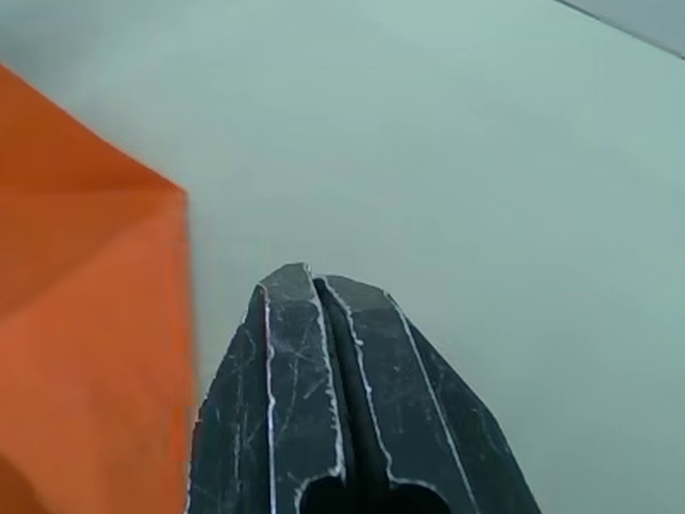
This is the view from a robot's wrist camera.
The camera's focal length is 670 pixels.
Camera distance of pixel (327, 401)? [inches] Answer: approximately 2.6 in
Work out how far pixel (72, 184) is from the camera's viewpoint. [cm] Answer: approximately 15.7 cm
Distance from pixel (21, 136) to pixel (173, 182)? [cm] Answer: approximately 3.9 cm
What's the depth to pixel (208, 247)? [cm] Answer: approximately 15.8 cm
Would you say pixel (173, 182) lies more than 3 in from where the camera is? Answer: yes
